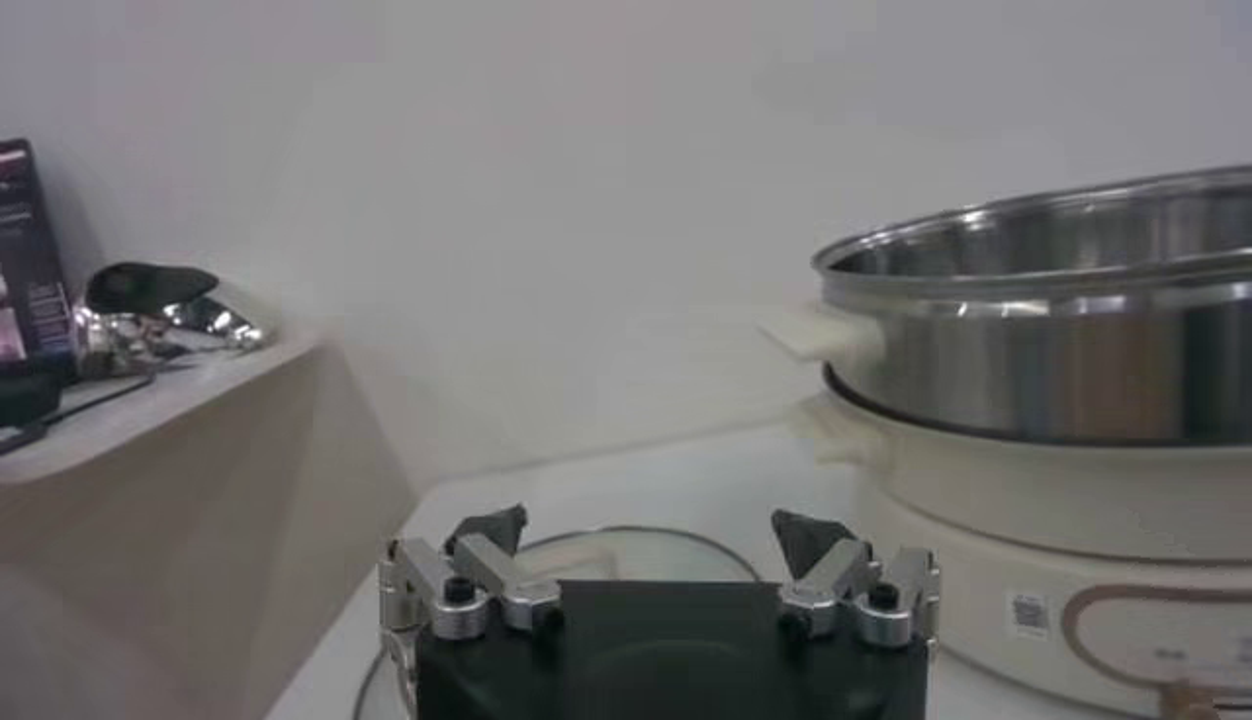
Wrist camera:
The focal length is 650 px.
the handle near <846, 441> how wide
roughly 3.3cm
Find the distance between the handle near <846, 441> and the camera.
roughly 35.1cm
